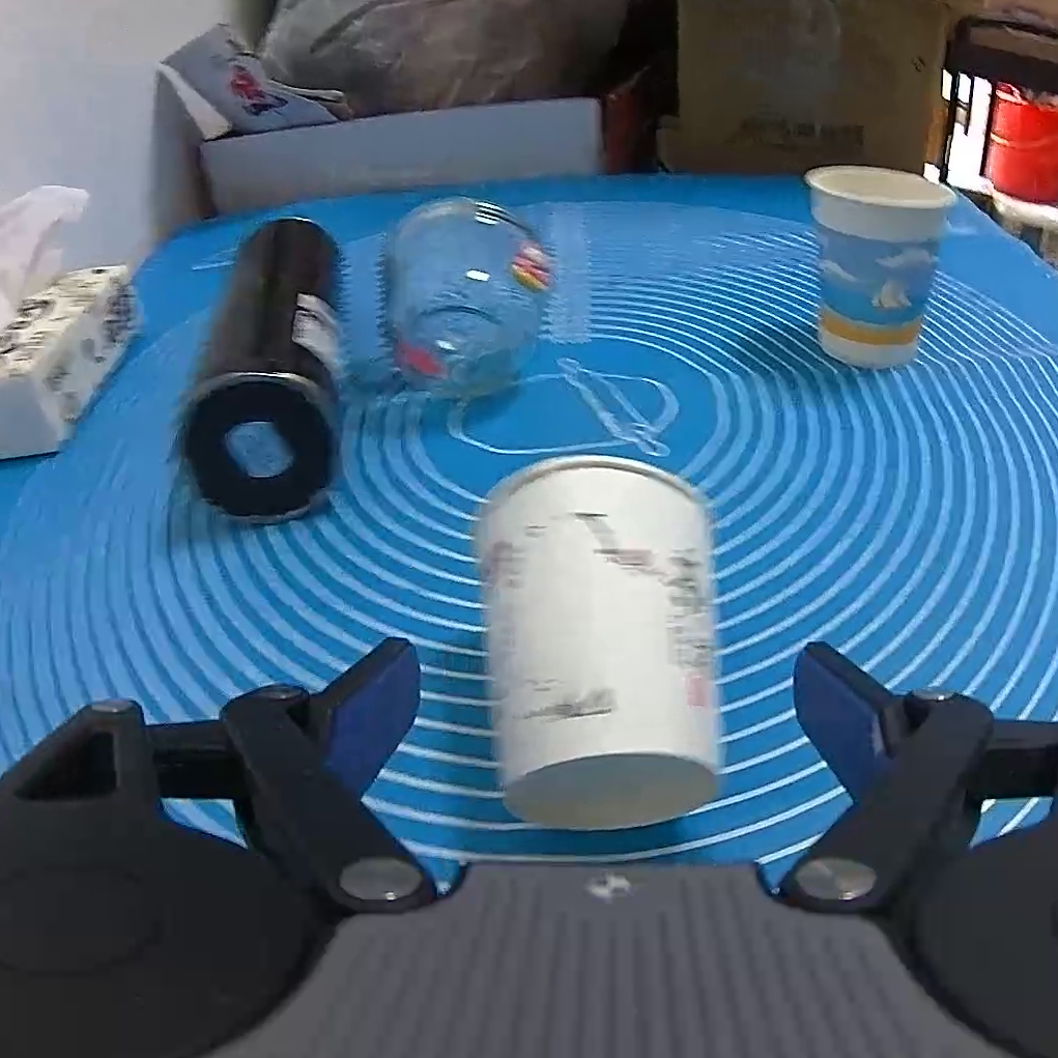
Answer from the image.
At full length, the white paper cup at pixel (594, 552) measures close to 8.6 cm.
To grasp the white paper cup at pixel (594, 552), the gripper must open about 5.0 cm.
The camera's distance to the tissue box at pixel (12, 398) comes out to 30.1 cm.
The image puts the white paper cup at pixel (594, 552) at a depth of 16.7 cm.
